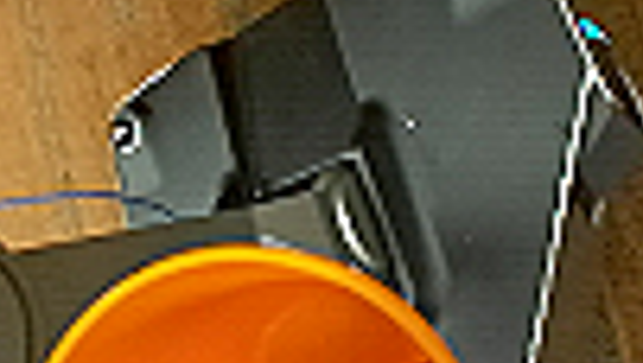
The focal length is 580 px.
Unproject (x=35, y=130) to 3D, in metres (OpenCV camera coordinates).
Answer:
(-0.700, -0.128, 1.448)

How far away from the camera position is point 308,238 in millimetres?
485

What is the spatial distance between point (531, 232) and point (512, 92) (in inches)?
5.01

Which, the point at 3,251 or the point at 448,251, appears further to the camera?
the point at 448,251

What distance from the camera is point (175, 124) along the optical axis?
780 mm

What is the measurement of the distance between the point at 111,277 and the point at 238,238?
4.45 inches

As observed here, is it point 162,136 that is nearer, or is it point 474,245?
point 474,245

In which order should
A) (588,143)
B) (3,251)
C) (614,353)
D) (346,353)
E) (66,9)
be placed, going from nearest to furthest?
1. (346,353)
2. (3,251)
3. (588,143)
4. (614,353)
5. (66,9)

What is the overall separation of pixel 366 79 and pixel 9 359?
420 millimetres

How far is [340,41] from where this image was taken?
2.042 ft

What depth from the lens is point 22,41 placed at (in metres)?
1.44

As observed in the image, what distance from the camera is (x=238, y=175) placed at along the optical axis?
0.71 m

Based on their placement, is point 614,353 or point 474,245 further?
point 614,353

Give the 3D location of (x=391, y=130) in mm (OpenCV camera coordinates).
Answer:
(72, -52, 582)

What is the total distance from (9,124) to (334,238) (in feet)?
4.27

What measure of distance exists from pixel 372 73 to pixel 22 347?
16.34 inches

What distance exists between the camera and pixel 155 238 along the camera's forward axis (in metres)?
0.38

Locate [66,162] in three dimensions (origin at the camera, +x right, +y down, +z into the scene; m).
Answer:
(-0.598, -0.048, 1.394)

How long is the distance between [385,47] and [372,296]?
0.48m

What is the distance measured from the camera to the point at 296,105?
0.69 meters

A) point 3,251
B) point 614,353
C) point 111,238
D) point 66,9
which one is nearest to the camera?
point 3,251

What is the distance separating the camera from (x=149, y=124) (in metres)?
0.81

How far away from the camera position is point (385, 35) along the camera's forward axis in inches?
23.20
